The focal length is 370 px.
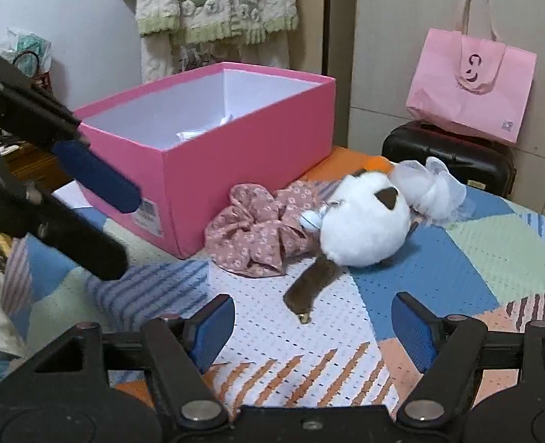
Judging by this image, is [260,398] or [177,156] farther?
[177,156]

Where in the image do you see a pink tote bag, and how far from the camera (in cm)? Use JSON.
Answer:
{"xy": [470, 92], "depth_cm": 83.2}

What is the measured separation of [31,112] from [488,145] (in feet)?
3.301

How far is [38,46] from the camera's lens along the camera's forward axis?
1.119m

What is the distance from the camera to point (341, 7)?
1.218 meters

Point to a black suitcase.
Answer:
[450, 153]

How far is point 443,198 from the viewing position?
36.7 centimetres

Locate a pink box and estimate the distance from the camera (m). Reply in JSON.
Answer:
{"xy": [237, 133], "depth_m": 0.341}

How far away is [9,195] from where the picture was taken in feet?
0.355

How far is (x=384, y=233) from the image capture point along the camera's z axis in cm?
29.4

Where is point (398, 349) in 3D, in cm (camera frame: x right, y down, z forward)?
(8.9, 9.3, 25.1)

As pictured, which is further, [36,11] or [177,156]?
[36,11]

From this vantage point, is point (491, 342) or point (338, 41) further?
point (338, 41)

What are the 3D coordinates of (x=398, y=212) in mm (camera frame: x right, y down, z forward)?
(102, -7, 295)

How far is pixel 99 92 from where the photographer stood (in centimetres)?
150.0

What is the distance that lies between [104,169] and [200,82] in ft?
1.295

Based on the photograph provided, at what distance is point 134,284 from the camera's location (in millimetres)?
313

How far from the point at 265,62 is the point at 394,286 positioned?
1.219m

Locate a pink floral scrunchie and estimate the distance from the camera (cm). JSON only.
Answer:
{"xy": [262, 229], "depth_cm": 31.8}

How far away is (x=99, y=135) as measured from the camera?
325mm

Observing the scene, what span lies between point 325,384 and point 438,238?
208 mm
